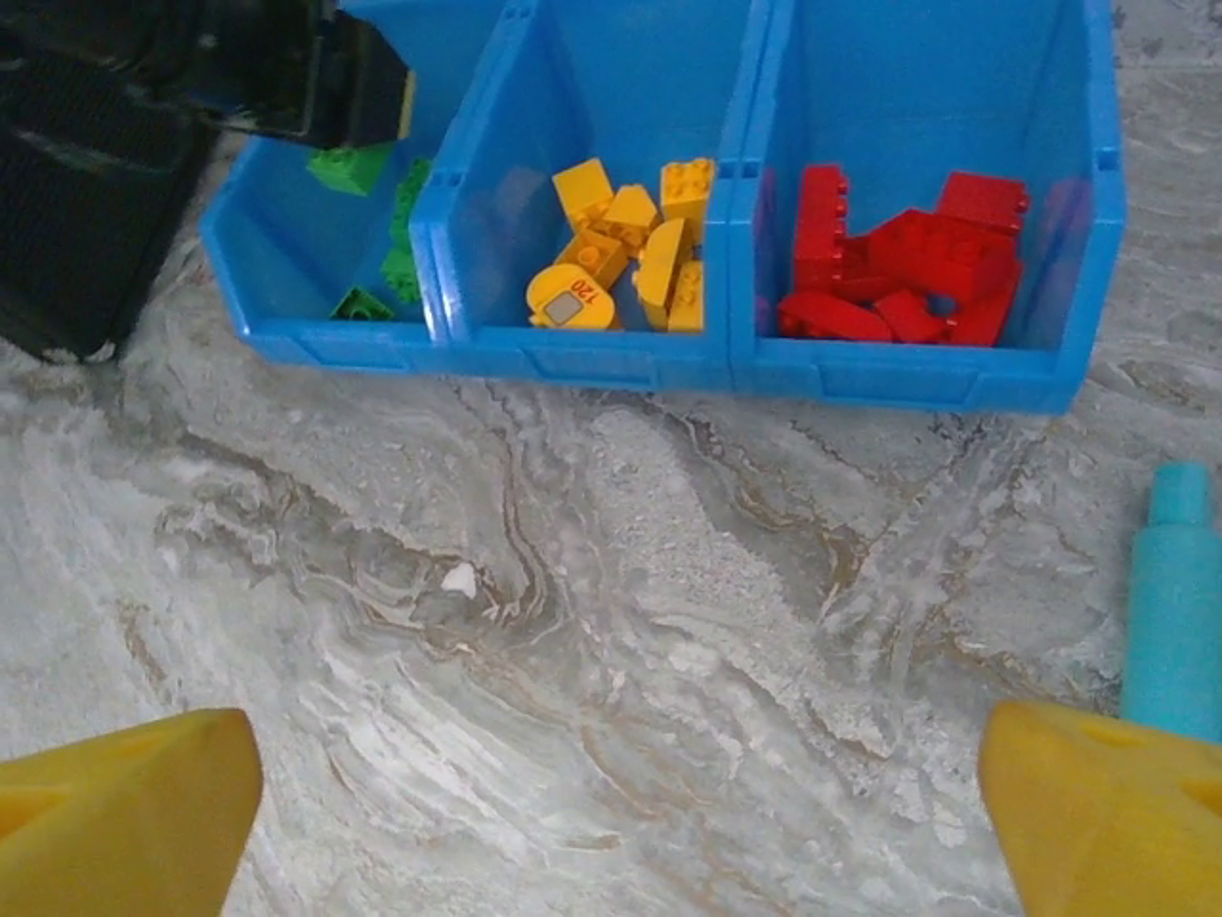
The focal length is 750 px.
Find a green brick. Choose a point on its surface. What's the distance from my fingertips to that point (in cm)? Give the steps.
Where the fingertips would meet: pixel (622, 741), depth ≈ 9.3 cm
Green brick: pixel (350, 170), depth ≈ 41.5 cm
Ahead = object depth − fingertip depth = 41.5 − 9.3 = 32.2 cm
Right of the fingertips ≈ -14.8 cm
Down from the fingertips ≈ -19.7 cm
Straight-line distance = √(ahead² + right² + down²) = √(32.2² + (-14.8)² + (-19.7)²) = 40.5 cm
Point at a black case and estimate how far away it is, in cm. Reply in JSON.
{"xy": [86, 237], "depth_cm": 53.1}
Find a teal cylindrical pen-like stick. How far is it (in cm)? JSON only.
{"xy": [1173, 663], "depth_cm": 27.9}
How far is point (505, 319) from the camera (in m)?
0.434
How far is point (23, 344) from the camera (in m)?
0.529
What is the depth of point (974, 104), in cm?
44.4
